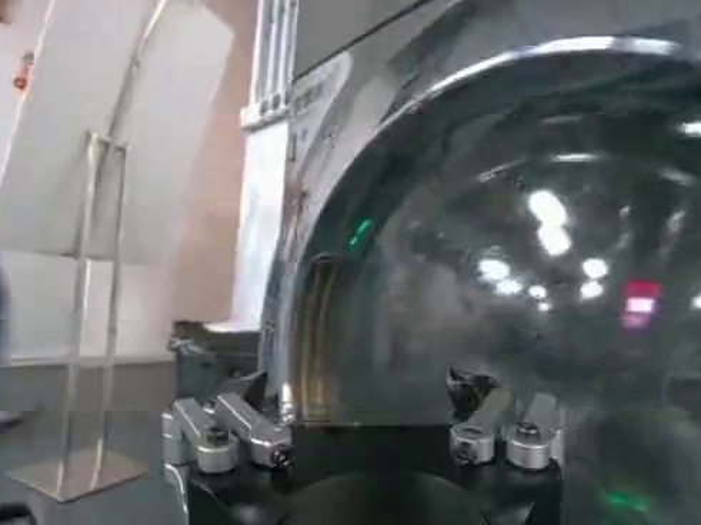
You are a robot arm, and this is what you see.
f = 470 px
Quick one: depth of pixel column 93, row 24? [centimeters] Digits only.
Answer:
126.4
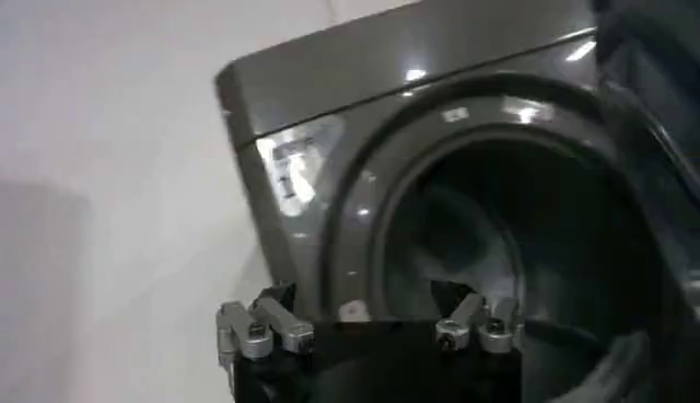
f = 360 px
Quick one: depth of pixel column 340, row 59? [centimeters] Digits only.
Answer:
52.8
